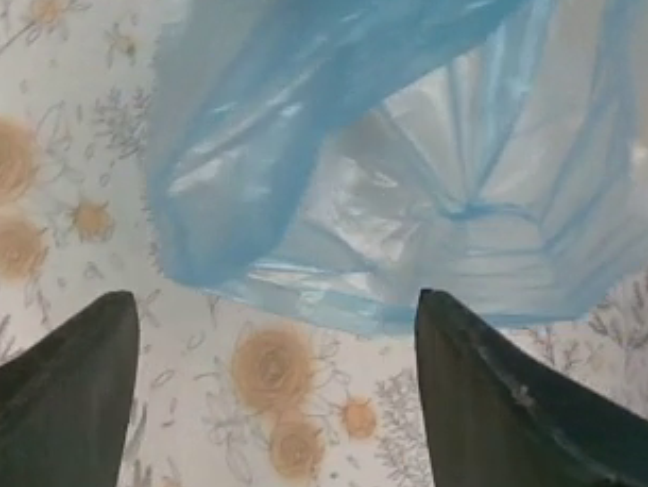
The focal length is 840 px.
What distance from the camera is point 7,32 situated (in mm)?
382

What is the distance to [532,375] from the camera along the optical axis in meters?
0.105

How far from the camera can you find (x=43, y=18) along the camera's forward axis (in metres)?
0.390

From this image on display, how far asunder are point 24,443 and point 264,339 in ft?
1.121

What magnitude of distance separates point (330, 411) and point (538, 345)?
14.2 cm

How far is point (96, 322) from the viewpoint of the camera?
0.126 m

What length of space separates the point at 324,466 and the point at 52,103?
0.745ft

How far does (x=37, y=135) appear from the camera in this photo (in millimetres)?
384

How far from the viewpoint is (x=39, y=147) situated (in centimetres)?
38.4

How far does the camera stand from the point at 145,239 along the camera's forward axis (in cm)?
40.5

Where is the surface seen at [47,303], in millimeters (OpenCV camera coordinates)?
(-127, 27, 380)

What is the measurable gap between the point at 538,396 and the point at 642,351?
47.9 centimetres

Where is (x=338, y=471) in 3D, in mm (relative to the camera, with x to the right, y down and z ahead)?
(7, 117, 438)

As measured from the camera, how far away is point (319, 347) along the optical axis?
44.0 centimetres

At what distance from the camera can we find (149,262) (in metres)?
0.403

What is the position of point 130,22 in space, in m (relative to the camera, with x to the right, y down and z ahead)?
(-0.097, -0.111, 0.410)
